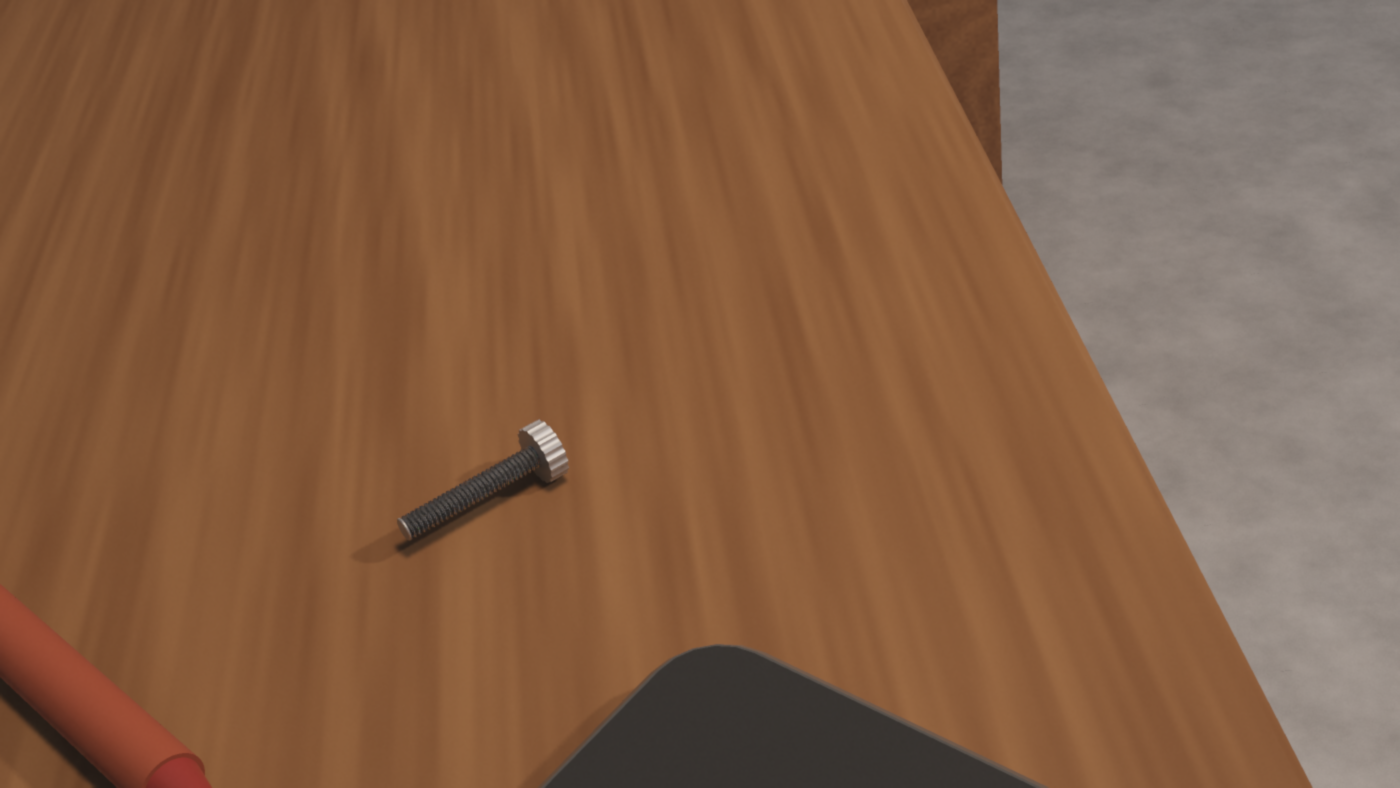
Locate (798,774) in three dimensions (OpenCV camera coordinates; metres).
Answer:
(0.012, 0.046, 0.205)

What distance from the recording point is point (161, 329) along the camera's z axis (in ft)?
1.045

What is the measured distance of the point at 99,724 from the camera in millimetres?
226

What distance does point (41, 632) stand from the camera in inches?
9.56

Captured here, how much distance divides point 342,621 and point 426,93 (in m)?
0.167

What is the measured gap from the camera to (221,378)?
0.995 feet

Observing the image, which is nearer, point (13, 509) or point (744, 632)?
point (744, 632)

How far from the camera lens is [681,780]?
20.7 cm

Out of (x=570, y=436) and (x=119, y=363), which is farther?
(x=119, y=363)

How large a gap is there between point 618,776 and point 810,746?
2.4 cm

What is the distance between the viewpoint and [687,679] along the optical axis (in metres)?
0.220

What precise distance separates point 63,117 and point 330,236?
102mm

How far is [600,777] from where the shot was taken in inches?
8.23

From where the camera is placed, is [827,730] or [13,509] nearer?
[827,730]

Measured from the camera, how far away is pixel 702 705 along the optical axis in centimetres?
21.6

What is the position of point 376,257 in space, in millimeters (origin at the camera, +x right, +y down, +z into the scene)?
(-63, -26, 329)

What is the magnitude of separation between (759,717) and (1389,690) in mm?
1038
